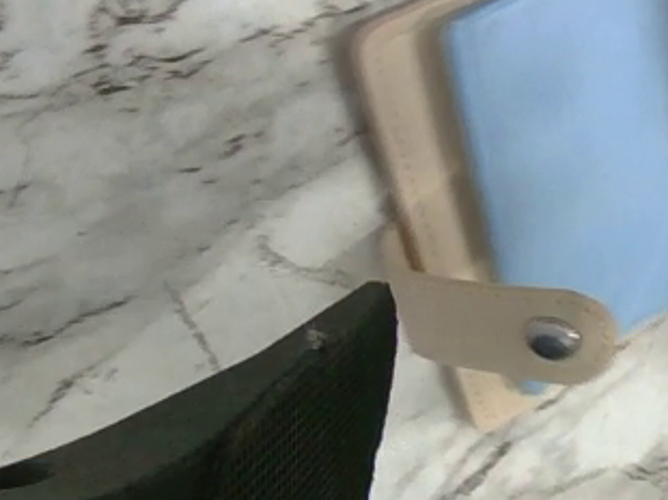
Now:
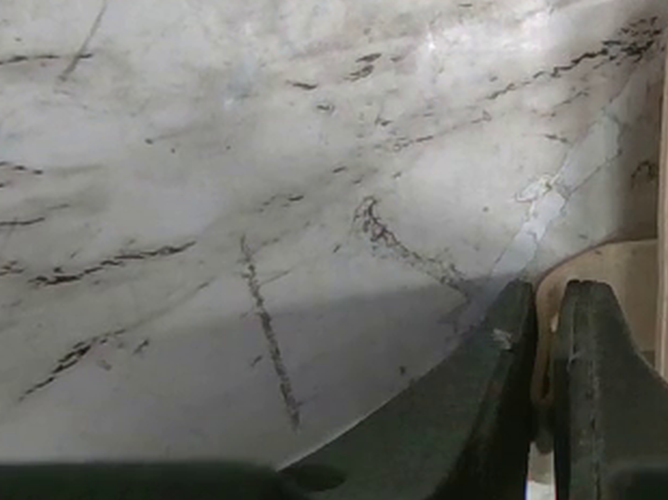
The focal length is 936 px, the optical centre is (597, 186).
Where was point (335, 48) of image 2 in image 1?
[208, 138]
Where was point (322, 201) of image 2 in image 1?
[224, 246]
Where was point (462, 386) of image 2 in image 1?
on the gripper
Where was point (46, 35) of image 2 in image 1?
out of view
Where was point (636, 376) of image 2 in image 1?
on the gripper
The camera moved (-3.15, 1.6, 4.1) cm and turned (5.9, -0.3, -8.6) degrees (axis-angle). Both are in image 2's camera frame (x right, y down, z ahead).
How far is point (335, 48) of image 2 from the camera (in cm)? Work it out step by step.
Same point in image 1: (208, 138)
Lens distortion: small
With the camera's turn undone = (208, 138) rotated by (-5.9, 0.3, 8.6) degrees = (219, 177)
Shift in y = 177 - 48 = 129 px
Pixels from centre = 177 - 186 = -9 px
Depth = (focal length × move down - pixels from centre × move ahead) / shift = (936 × 1.6 - (-9) × 4.1) / 129 = (1497.6 - (-36.9)) / 129 = 1534.5 / 129 = 11.9 cm
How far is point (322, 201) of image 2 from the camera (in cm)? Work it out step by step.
Same point in image 1: (224, 246)
Lens distortion: small
With the camera's turn undone = (224, 246) rotated by (-5.9, 0.3, 8.6) degrees = (214, 286)
Shift in x = 214 - 322 = -108 px
Pixels from centre = 214 - 597 = -383 px
Depth = (focal length × move right - pixels from centre × move ahead) / shift = (936 × (-3.15) - (-383) × 4.1) / (-108) = (-2948.4 - (-1570.3)) / (-108) = -1378.1 / (-108) = 12.8 cm
